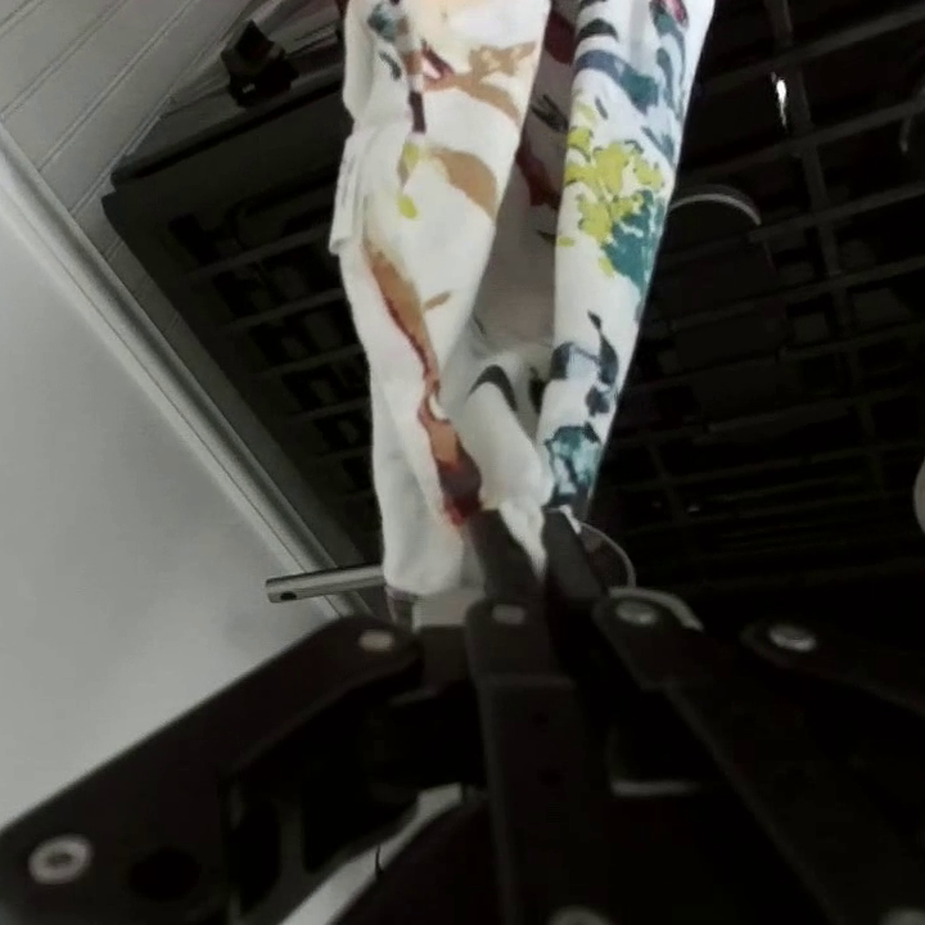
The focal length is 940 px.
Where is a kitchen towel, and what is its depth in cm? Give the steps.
Pixel: (500, 389)
Edge pixels: (344, 286), (643, 305)
Apparent span = sqrt((643 - 344)^2 + (305 - 286)^2) = 300 px
Real span: about 5.4 cm
Distance from the camera = focal length * real span / apparent span = 940 * 5.4 / 300 = 16.9 cm
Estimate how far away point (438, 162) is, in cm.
15.0
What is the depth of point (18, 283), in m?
0.730
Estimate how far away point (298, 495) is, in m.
0.936
